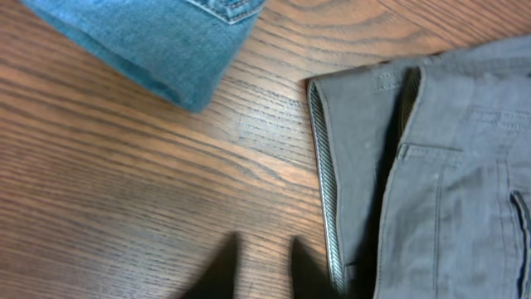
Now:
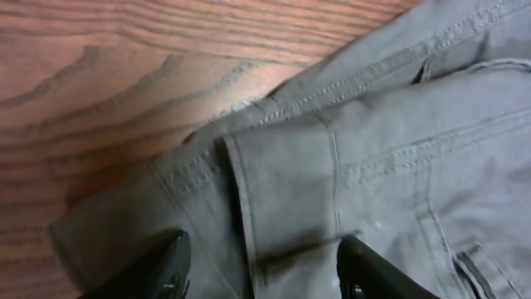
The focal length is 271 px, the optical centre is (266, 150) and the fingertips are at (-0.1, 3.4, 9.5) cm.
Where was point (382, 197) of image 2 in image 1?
[483, 137]
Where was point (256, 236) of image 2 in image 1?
[412, 126]
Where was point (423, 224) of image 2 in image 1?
[499, 166]
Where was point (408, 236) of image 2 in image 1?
[488, 169]
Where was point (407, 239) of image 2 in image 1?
[487, 170]
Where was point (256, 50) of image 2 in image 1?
[433, 26]
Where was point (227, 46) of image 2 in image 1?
[418, 17]
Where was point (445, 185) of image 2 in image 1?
[520, 150]
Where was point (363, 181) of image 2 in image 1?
[478, 121]
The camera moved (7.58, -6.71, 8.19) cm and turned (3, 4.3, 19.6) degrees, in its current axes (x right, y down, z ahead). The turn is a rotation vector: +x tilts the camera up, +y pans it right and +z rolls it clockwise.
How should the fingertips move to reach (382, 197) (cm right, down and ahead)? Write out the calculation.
Match in image 1: (483, 137)
Lens distortion: small
Corrected for the turn = (483, 137) rotated by (-3, -4.3, -19.6) degrees = (437, 87)
Disparity in y = 87 − 197 = -110 px
Pixels from centre = 87 − 150 = -63 px
Depth = (focal length × move down − pixels from centre × move ahead) / disparity = (271 × (-6.71) − (-63) × 8.19) / (-110) = (-1818.41 − (-515.97)) / (-110) = -1302.44 / (-110) = 11.8 cm
Right of the camera = (x − centre x) × depth / focal length = (382 − 266) × 11.8 / 271 = 5.1 cm
Down from the camera = (y − centre y) × depth / focal length = (197 − 150) × 11.8 / 271 = 2.0 cm
From the fingertips = (right, down, depth) − fingertips = (5.1, 2.0, 11.8) − (-0.1, 3.4, 9.5) = (5.2, -1.4, 2.3) cm
Between the fingers? no
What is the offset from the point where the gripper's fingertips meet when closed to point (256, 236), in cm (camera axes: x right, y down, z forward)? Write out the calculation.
Match in image 1: (412, 126)
Lens distortion: small
Corrected for the turn = (412, 126) rotated by (-3, -4.3, -19.6) degrees = (373, 98)
Disparity in y = 98 − 236 = -138 px
Pixels from centre = 98 − 150 = -52 px
Depth = (focal length × move down − pixels from centre × move ahead) / disparity = (271 × (-6.71) − (-52) × 8.19) / (-138) = (-1818.41 − (-425.88)) / (-138) = -1392.53 / (-138) = 10.1 cm
Right of the camera = (x − centre x) × depth / focal length = (256 − 266) × 10.1 / 271 = -0.4 cm
Down from the camera = (y − centre y) × depth / focal length = (236 − 150) × 10.1 / 271 = 3.2 cm
From the fingertips = (right, down, depth) − fingertips = (-0.4, 3.2, 10.1) − (-0.1, 3.4, 9.5) = (-0.3, -0.2, 0.6) cm
Between the fingers? maybe
